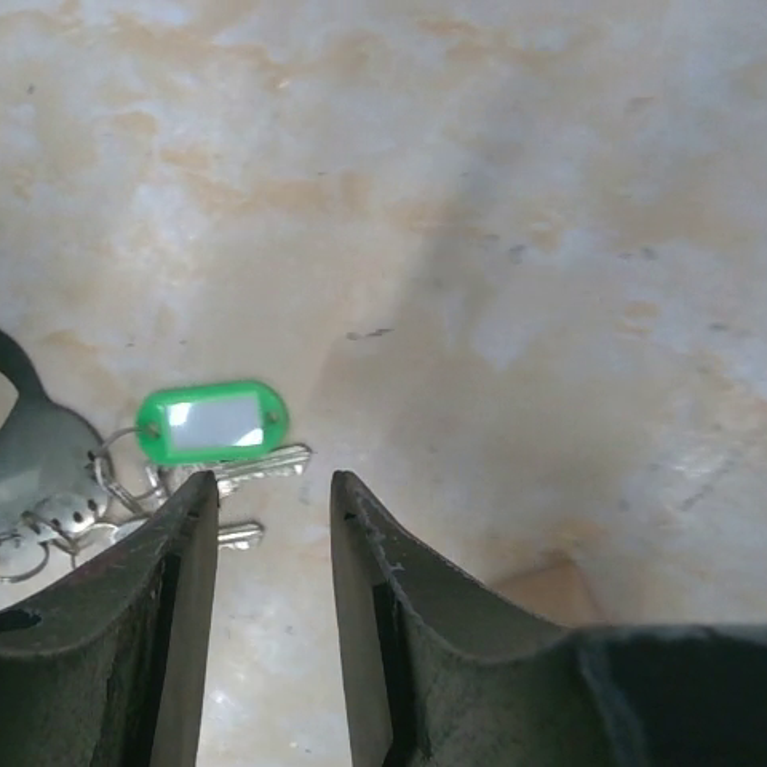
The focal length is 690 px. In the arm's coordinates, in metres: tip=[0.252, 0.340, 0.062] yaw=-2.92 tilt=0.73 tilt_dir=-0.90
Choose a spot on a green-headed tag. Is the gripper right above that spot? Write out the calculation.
Green-headed tag: at (219, 422)
Spot straight below the gripper: (336, 429)
Error right in the image ≈ -0.036 m
Error up in the image ≈ -0.001 m
Image right, in the arm's axes = (cos(yaw), sin(yaw)) = (cos(-2.92), sin(-2.92)) = (-0.976, -0.220)
Image up, in the arm's axes = (-sin(yaw), cos(yaw)) = (0.220, -0.976)
Move = error right · image right + error up · image up = -0.036 · (-0.976, -0.220) + (-0.001) · (0.220, -0.976) = (0.035, 0.009) m
New position = tip + move = (0.252, 0.340) + (0.035, 0.009) = (0.287, 0.349) m
Distance to move = √(0.035² + 0.009²) = 0.036 m
Lined up (within 0.02 m)? 0.036 ≥ 0.02, so no
